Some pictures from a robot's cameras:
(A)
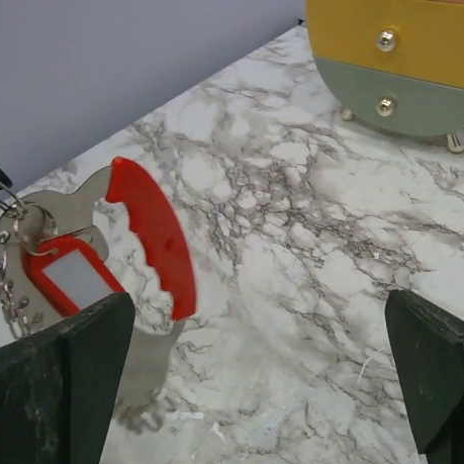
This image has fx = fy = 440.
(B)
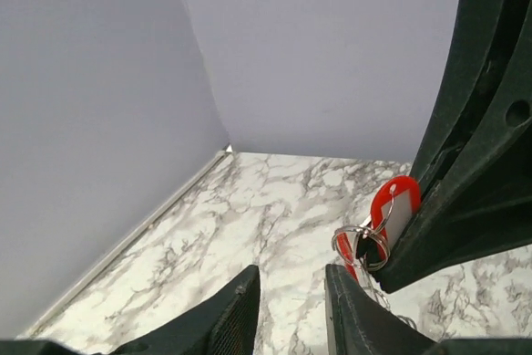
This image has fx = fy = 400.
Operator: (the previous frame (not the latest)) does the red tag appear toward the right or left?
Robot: left
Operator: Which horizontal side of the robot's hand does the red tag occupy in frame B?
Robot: right
